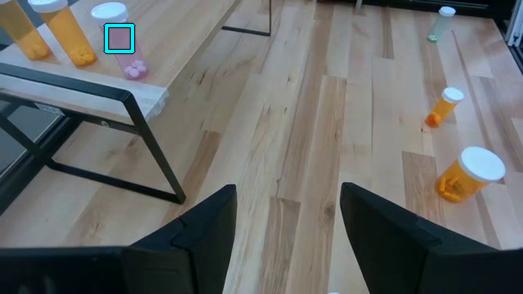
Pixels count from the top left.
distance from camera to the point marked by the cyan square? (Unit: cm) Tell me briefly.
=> Approximately 22.2 cm.
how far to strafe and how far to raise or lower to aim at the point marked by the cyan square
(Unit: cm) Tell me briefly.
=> Just 13.3 cm to the left and 6.8 cm up.
